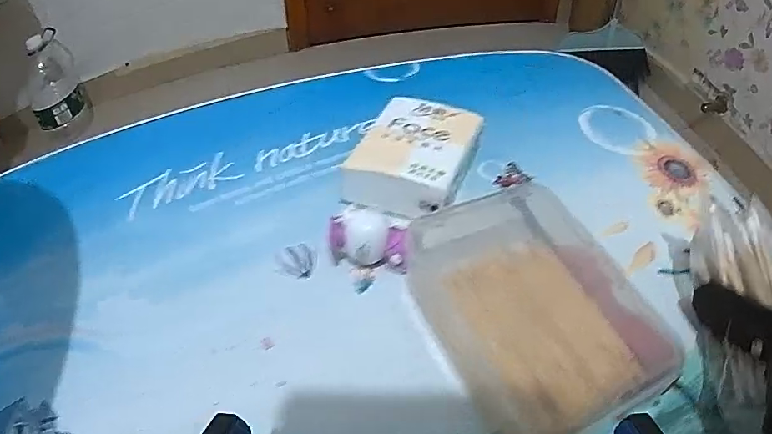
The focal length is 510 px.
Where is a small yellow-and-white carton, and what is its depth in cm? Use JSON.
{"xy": [412, 159], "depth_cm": 21.0}
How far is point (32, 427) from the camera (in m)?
0.146
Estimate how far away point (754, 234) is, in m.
0.175
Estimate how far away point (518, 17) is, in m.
1.556
